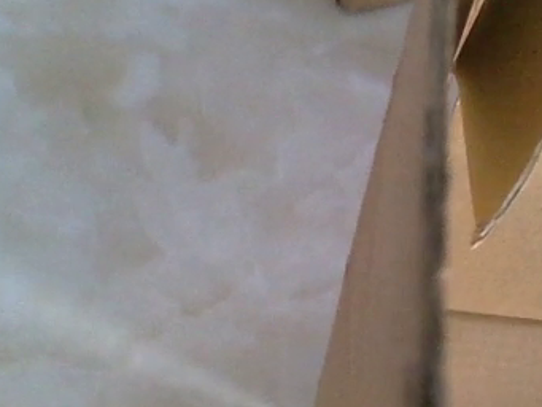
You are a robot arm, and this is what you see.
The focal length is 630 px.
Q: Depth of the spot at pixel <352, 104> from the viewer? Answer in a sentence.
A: The depth is 249 mm.
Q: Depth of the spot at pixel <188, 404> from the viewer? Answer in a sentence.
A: The depth is 198 mm.
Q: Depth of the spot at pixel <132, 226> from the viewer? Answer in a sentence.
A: The depth is 221 mm.
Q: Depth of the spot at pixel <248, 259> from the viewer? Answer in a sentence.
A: The depth is 219 mm.
